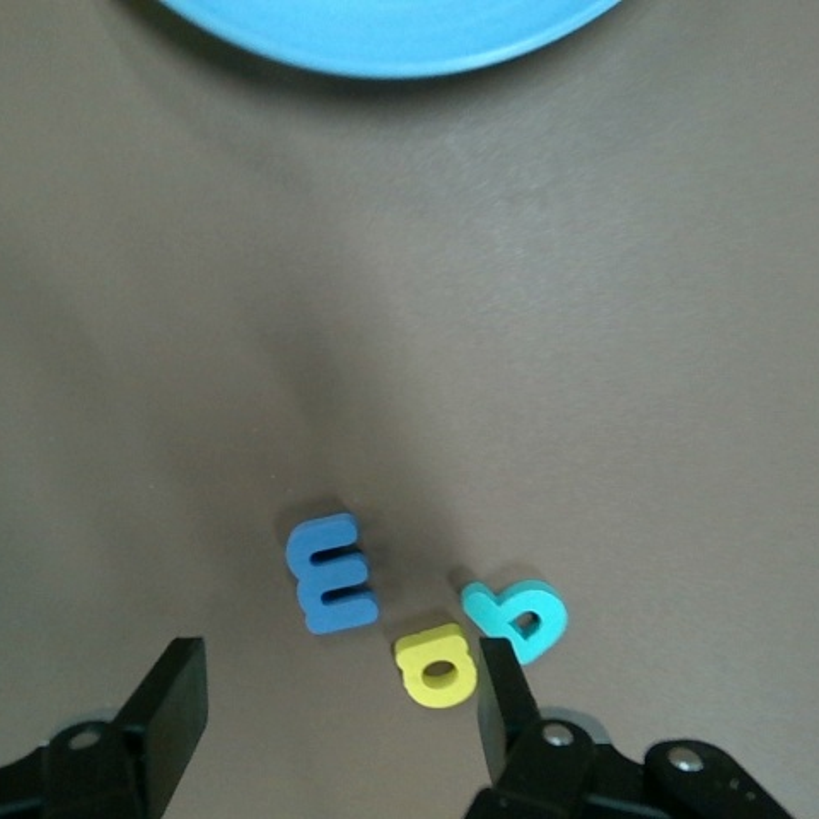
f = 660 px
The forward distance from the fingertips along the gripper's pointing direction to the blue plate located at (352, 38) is 15 mm.
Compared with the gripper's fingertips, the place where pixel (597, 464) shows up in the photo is higher.
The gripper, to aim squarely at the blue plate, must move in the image up.
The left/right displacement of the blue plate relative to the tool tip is 3 mm to the right.
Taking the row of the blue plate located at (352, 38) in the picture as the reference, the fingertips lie below it.
